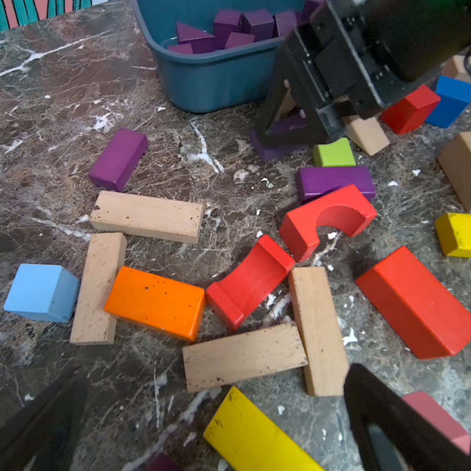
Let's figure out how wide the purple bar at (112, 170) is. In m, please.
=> 0.032 m
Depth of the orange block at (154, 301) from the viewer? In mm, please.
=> 166 mm
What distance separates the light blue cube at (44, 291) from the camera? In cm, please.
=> 16.9 cm
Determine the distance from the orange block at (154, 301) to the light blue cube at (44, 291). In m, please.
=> 0.071 m
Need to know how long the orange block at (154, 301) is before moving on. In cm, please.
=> 6.0 cm
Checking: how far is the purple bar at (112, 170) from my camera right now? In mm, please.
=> 235 mm
